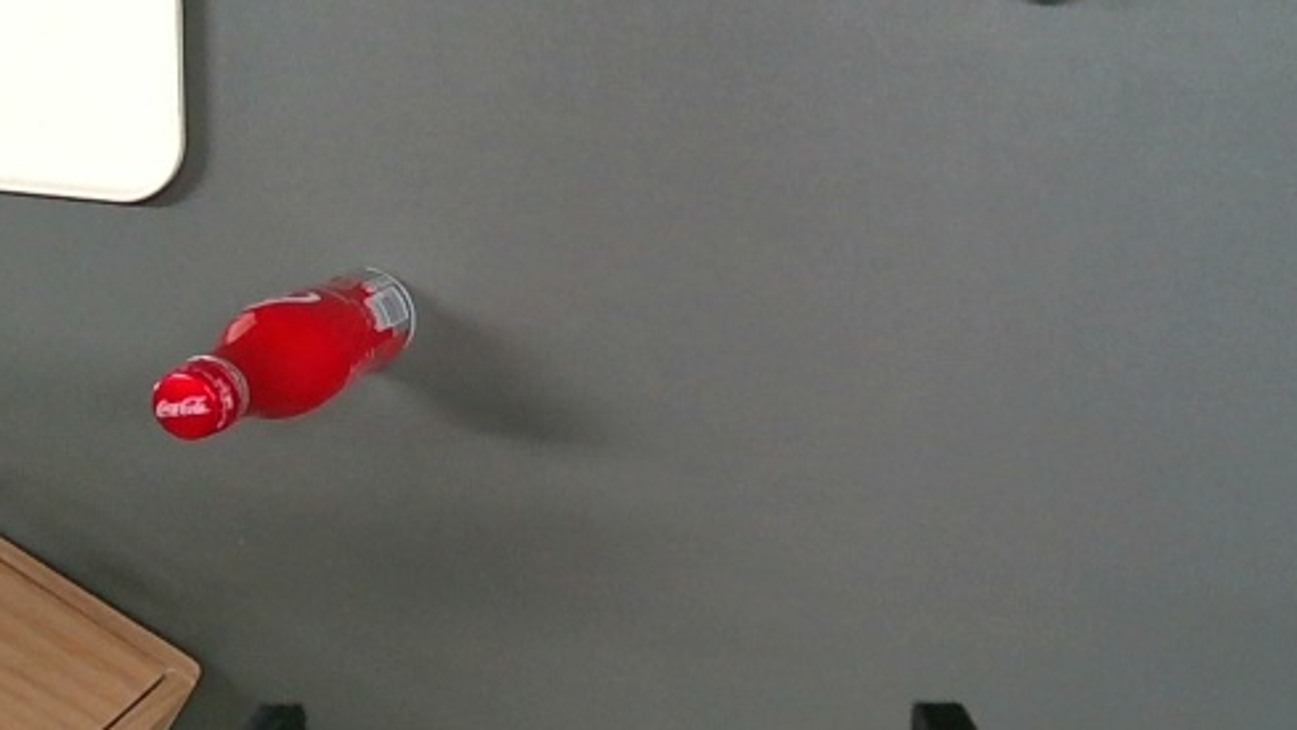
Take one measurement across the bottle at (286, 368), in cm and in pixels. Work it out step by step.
Actual size ≈ 5.0 cm
Opposite edges: (264, 300), (300, 412)
Size in the image = √((300 − 264)² + (412 − 300)²) = 118 px
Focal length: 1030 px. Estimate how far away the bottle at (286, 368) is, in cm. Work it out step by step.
Depth = focal length × actual size ÷ size in the image = 1030 × 5.0 ÷ 118 = 43.6 cm
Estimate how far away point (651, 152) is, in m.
0.514
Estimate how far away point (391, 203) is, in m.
0.528
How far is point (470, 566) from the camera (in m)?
0.573
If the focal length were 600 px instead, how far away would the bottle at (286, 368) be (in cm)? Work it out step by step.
Depth = focal length × actual size ÷ size in the image = 600 × 5.0 ÷ 118 = 25.4 cm
